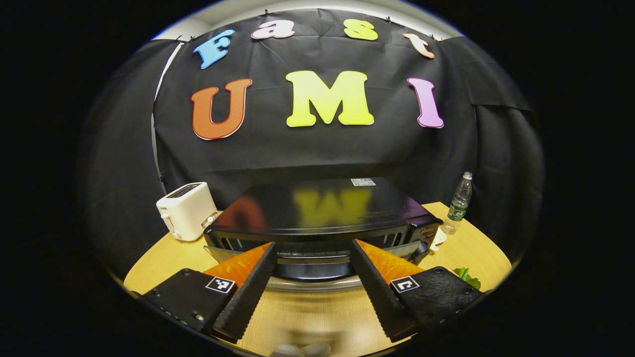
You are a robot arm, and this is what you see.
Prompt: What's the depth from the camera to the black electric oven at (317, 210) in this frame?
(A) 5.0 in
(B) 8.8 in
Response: (B) 8.8 in

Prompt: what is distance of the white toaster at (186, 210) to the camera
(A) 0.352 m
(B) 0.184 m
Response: (A) 0.352 m

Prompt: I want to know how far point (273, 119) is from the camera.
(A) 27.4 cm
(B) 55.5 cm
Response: (B) 55.5 cm

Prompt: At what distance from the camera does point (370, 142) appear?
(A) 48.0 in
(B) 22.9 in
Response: (B) 22.9 in

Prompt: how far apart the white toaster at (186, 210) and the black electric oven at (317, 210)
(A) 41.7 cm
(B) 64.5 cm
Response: (A) 41.7 cm

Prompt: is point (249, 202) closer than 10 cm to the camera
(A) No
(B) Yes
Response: (A) No

